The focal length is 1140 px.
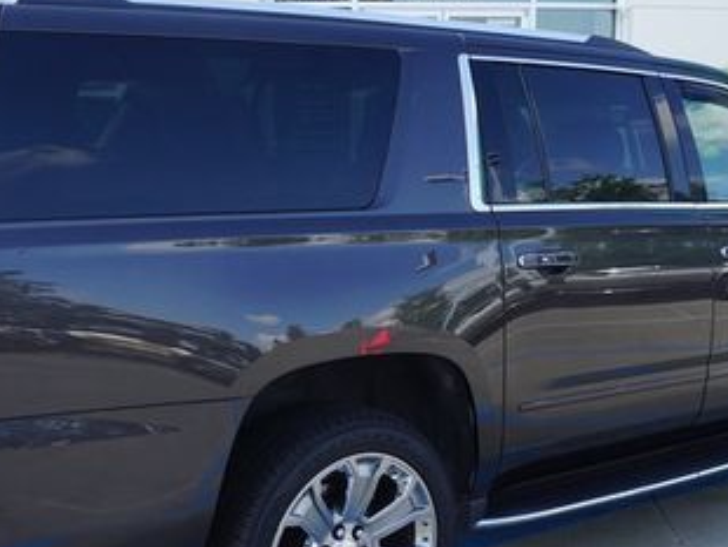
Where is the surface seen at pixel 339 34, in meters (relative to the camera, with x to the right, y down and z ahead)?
(-0.07, -0.72, 3.46)

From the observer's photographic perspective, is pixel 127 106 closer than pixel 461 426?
Yes

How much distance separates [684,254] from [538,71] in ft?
2.92

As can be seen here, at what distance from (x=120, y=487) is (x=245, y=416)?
0.41 m

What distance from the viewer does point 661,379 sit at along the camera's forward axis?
4202 mm

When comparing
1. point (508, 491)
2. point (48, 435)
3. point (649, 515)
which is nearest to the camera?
point (48, 435)

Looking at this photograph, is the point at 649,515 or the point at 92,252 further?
the point at 649,515

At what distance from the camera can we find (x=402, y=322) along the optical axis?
3.35 m

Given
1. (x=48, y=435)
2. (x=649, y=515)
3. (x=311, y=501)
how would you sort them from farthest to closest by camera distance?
(x=649, y=515) → (x=311, y=501) → (x=48, y=435)

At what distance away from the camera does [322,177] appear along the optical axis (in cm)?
332

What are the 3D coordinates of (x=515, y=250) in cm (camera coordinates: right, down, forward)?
(48, -7, 367)

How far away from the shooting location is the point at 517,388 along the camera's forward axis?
3.73 metres

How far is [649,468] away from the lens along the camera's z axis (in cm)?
424

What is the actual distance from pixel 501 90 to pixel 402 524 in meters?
1.46

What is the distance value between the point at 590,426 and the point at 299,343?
1.36 meters

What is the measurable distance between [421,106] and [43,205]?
1286 millimetres

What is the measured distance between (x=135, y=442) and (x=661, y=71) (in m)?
2.60

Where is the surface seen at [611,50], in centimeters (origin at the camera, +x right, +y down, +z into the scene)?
(91, -82, 426)

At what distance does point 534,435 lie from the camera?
12.6ft

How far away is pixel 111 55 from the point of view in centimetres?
298

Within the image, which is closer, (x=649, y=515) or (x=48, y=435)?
(x=48, y=435)

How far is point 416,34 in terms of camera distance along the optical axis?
3.63 m

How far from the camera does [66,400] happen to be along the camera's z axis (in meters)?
2.78
